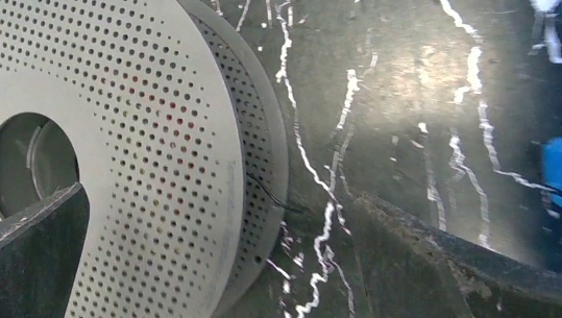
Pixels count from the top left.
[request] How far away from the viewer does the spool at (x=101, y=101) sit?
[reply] 16.8 centimeters
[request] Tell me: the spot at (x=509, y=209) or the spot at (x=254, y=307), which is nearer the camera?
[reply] the spot at (x=509, y=209)
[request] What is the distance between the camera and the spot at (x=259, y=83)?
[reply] 22.0 centimeters
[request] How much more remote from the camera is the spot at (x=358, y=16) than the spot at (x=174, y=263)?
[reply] 4.1 centimeters
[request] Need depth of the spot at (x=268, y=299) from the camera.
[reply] 22.7 centimeters
